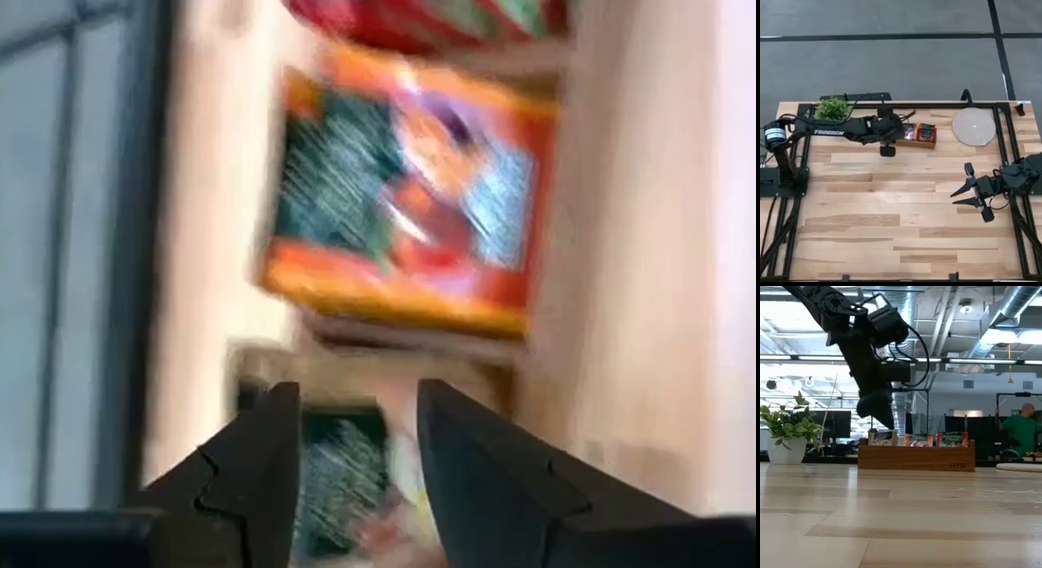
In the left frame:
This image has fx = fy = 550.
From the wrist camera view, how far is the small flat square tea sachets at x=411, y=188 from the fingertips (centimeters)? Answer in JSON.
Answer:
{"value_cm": 6.3}
